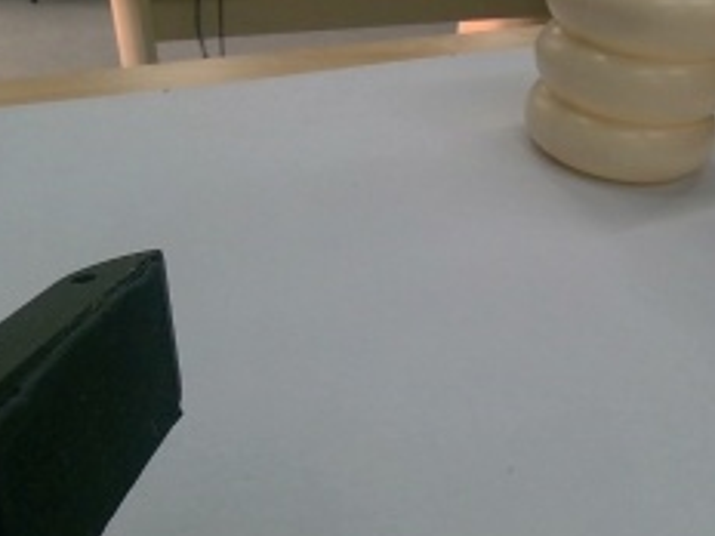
Comparing the cup at 645,63 and point 118,438, the smaller distance from the camera belongs to point 118,438.
Comparing point 346,146 and point 676,266, the smaller distance from the camera belongs to point 676,266.
Comparing point 288,343 and point 315,432, the smaller distance from the camera belongs to point 315,432.
Comparing point 171,47 and point 553,284, the smaller distance from the camera belongs to point 553,284.
